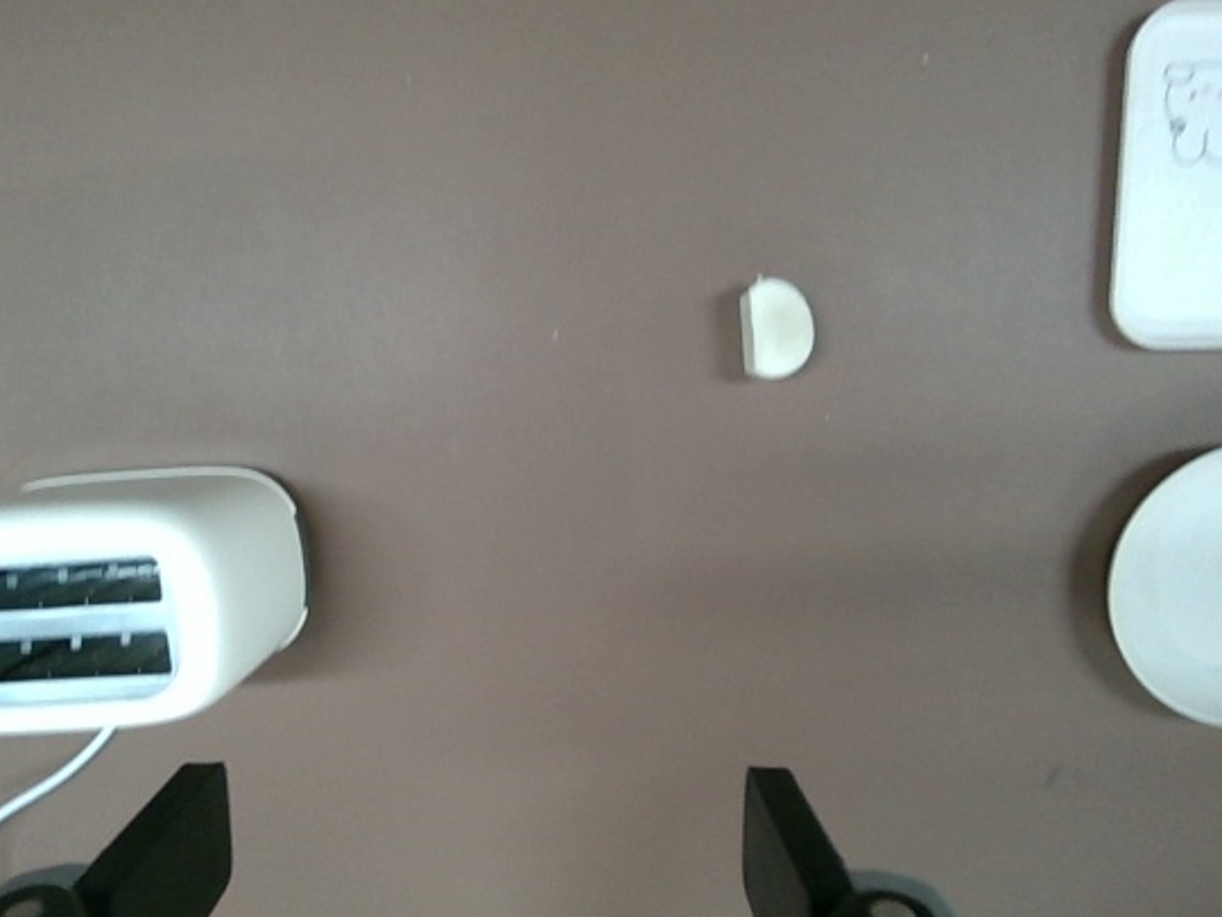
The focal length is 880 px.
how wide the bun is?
Approx. 49 mm.

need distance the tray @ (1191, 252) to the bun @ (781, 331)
Approx. 281 mm.

